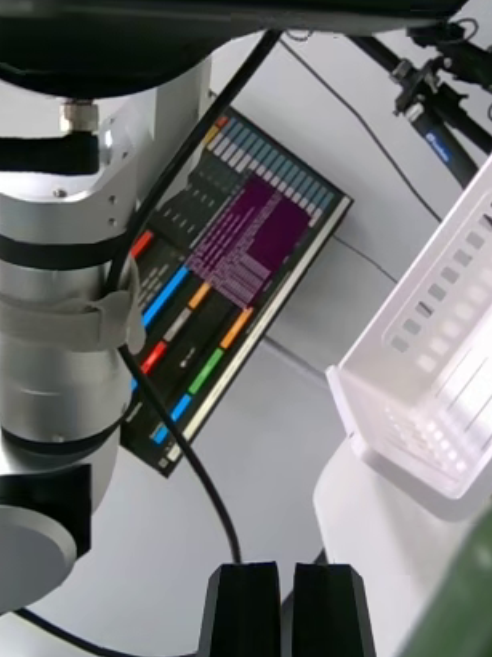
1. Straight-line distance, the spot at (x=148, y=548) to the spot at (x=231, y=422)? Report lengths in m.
0.606 m
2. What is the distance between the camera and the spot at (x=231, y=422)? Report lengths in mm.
2405 mm
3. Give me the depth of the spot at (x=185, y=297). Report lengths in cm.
201.3 cm
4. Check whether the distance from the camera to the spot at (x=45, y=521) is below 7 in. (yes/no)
no
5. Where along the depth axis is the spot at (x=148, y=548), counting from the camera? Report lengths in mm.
2528 mm
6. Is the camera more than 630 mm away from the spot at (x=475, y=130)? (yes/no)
yes
